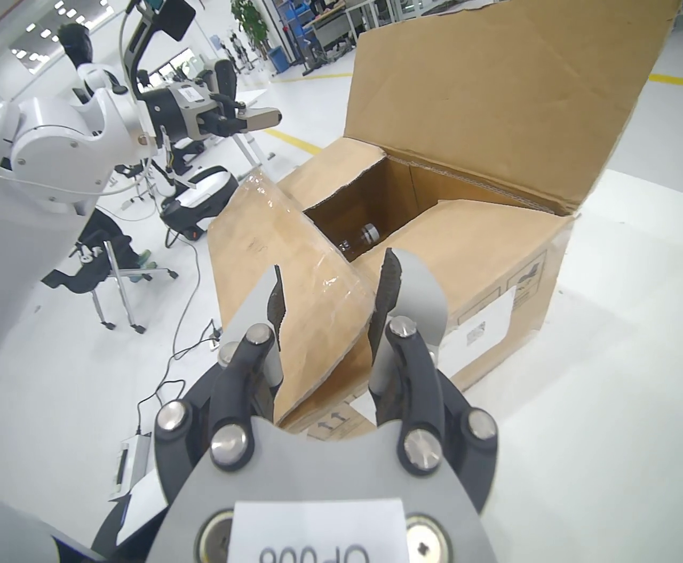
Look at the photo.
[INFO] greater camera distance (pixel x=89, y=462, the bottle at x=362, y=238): pixel x=89, y=462
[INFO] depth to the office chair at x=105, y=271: 180.7 centimetres
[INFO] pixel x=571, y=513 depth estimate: 16.8 centimetres
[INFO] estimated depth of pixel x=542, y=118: 16.4 centimetres
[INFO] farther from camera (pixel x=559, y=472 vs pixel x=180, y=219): pixel x=180, y=219
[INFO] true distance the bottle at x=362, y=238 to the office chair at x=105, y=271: 218.5 centimetres
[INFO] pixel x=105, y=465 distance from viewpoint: 118.8 centimetres
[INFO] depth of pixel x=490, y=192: 21.1 centimetres
